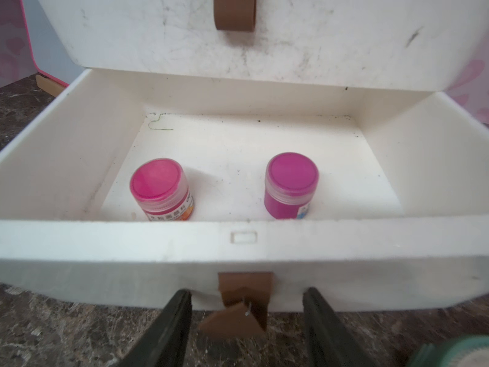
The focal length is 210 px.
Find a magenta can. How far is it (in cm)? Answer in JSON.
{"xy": [292, 177], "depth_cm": 12.8}
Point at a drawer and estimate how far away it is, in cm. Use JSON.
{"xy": [412, 184], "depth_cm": 14.8}
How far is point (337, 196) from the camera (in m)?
0.160
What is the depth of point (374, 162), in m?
0.179
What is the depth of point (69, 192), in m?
0.127
